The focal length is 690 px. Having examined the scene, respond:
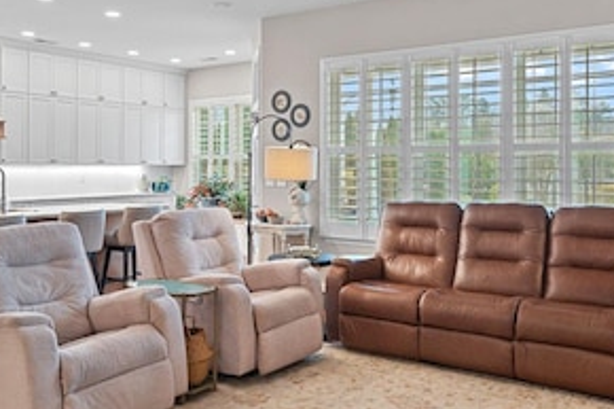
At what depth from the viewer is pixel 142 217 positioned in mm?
6555

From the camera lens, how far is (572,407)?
367cm

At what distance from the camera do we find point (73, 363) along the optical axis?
304 cm

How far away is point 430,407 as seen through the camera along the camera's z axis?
3675mm

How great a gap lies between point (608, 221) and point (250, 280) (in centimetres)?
224

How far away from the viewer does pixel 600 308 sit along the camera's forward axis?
3.98 m

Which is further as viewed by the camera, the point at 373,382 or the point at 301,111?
the point at 301,111

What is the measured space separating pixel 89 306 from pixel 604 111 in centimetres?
392

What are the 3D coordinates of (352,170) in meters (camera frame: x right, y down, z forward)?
(0.43, -0.33, 6.52)

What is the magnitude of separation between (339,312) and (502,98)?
2.32 meters

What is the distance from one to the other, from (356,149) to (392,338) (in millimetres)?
2415

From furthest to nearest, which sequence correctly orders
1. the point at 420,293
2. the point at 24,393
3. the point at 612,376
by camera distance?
1. the point at 420,293
2. the point at 612,376
3. the point at 24,393

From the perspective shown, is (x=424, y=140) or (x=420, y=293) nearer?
(x=420, y=293)

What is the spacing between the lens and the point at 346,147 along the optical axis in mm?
6568

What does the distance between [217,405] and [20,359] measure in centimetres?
116

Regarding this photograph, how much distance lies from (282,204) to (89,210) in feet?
6.31

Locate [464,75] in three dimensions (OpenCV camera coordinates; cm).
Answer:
(135, -111, 586)

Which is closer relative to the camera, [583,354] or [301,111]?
[583,354]

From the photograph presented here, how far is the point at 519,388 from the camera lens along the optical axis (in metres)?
3.96

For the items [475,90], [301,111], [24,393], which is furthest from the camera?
[301,111]

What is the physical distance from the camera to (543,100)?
5476 millimetres

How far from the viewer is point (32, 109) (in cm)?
875

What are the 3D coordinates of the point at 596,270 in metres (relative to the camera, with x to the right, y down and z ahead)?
(1.74, 0.39, 4.21)
